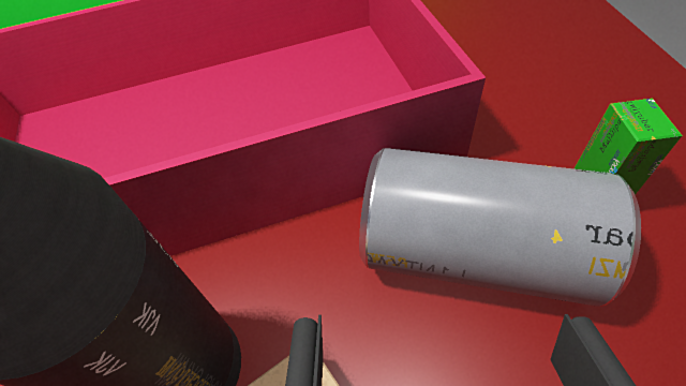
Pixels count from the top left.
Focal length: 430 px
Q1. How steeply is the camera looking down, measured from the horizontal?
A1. 53 degrees

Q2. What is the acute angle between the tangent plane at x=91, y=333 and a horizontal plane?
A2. 90 degrees

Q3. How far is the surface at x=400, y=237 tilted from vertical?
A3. 35 degrees

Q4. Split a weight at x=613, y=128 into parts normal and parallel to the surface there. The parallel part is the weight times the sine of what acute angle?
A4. 90 degrees

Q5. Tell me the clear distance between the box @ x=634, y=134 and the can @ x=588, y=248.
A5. 0.6 cm

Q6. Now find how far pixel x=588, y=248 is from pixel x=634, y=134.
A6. 6.6 cm

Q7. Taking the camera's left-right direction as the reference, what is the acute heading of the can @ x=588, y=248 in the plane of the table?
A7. 13 degrees

